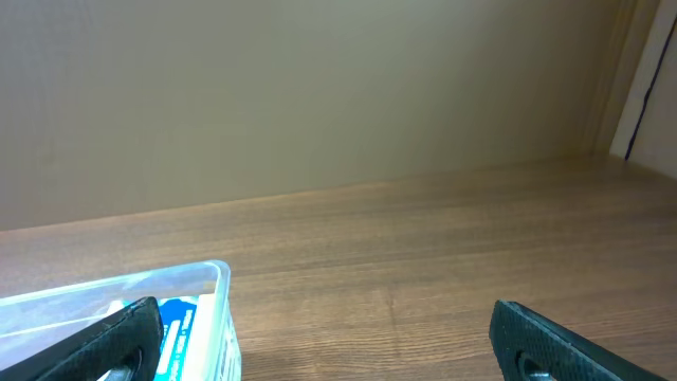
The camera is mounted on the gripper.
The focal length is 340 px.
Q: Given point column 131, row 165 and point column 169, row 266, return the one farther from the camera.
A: point column 131, row 165
